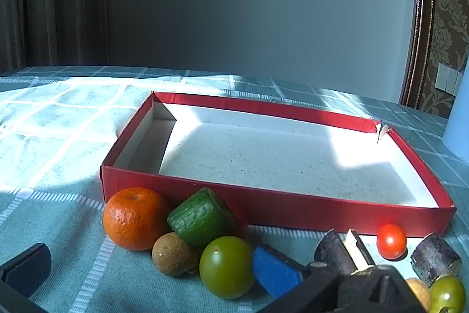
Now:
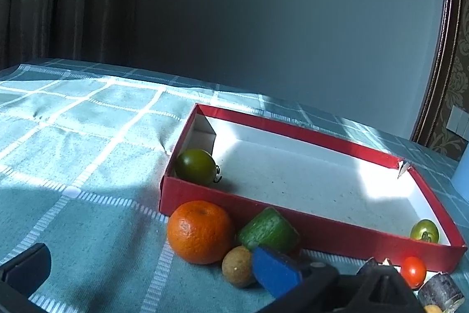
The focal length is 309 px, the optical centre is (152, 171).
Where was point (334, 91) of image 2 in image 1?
[315, 63]
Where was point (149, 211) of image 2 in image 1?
[95, 203]
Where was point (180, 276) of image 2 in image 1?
[119, 265]
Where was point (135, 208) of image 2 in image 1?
[80, 202]
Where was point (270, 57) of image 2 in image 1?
[246, 38]
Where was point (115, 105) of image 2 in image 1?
[78, 105]
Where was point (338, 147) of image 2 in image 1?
[308, 117]
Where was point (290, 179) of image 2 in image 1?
[251, 155]
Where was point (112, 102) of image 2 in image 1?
[75, 102]
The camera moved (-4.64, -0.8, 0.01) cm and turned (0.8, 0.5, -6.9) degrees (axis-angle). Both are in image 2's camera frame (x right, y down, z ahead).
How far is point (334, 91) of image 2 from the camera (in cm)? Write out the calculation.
Match in image 1: (315, 63)
Lens distortion: too large to triangulate
Estimated depth ~ 98.1 cm
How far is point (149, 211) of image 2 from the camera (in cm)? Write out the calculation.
Match in image 1: (95, 203)
Lens distortion: small
Without the rotation = (95, 203) rotated by (-0.8, -0.5, 6.9) degrees = (88, 200)
Disparity in x = 88 - 149 = -61 px
Pixels from centre = 88 - 152 = -64 px
Depth = (focal length * move right - pixels from centre * move ahead) / disparity = (309 * (-4.64) - (-64) * 0.01) / (-61) = (-1433.76 - (-0.64)) / (-61) = -1433.12 / (-61) = 23.5 cm
